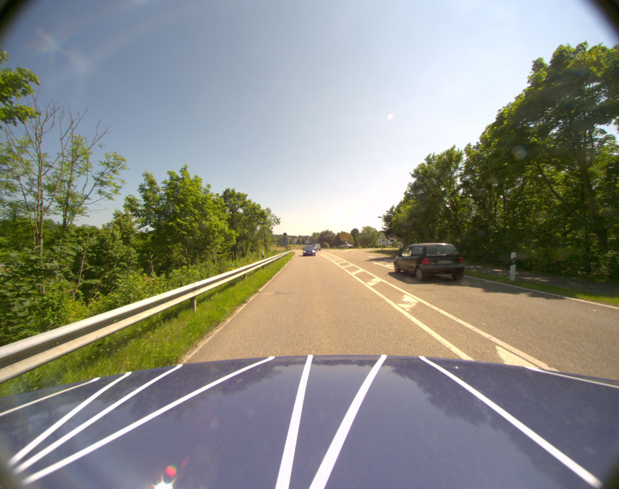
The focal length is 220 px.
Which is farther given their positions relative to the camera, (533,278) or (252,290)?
(533,278)

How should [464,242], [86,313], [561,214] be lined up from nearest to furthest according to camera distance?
[86,313], [561,214], [464,242]

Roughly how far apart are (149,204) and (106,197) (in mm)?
6866

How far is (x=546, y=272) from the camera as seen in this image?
11930 mm

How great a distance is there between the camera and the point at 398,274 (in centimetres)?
1048

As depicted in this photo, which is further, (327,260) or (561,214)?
(327,260)

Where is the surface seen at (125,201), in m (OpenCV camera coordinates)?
(-12.13, -2.97, 14.21)

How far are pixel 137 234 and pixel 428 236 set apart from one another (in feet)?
98.1

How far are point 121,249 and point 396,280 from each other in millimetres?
14395

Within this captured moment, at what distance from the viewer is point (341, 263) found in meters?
17.4

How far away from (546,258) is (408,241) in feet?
101

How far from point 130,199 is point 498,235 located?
27096mm

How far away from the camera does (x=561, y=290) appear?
7.09 m

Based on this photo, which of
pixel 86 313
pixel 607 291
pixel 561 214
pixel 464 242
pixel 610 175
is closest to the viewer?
pixel 86 313

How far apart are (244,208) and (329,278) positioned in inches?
911

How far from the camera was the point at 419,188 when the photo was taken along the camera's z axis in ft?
70.0

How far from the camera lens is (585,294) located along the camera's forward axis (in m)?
6.31

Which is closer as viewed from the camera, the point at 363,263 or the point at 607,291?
the point at 607,291

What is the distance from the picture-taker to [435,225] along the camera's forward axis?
28091 mm

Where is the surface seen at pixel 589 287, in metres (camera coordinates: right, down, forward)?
(10.90, 1.57, 8.51)

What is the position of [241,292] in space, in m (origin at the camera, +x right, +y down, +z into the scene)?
(-2.24, 1.48, 7.06)

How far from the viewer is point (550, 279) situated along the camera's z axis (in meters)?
10.2

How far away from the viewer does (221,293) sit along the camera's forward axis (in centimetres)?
715
